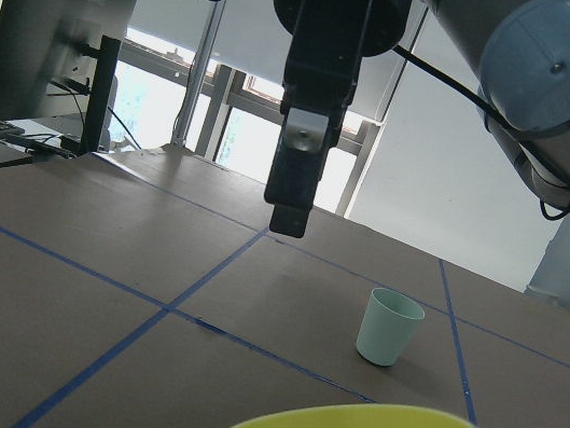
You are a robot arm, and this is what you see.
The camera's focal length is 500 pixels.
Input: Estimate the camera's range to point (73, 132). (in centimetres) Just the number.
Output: 126.6
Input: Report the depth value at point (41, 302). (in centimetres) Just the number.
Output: 53.7
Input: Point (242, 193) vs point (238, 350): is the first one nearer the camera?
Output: no
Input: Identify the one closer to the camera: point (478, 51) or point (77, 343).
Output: point (478, 51)
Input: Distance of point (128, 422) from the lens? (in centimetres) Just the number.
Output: 42.2
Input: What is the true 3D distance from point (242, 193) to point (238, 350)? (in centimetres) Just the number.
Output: 67.0
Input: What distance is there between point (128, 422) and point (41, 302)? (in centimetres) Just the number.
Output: 18.9
